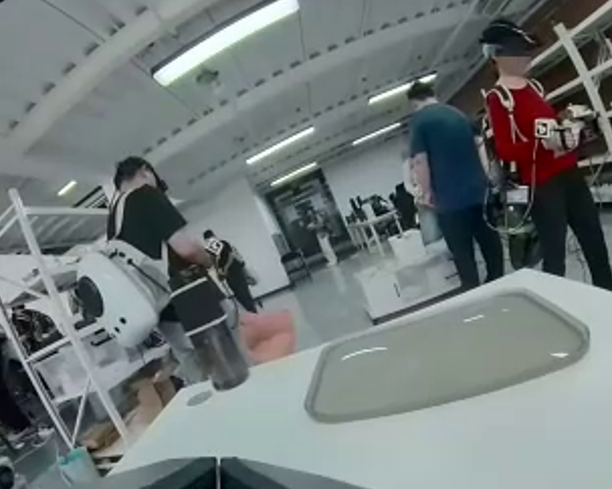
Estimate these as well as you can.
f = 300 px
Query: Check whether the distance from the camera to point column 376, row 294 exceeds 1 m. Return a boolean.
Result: true
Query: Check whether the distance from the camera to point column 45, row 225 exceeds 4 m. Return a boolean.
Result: false
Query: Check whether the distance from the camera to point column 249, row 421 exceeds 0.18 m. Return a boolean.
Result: true
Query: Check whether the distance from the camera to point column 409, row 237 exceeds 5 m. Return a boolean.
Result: false
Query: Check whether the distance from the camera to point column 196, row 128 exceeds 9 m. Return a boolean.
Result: false
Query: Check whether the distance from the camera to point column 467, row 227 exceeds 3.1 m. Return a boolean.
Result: false
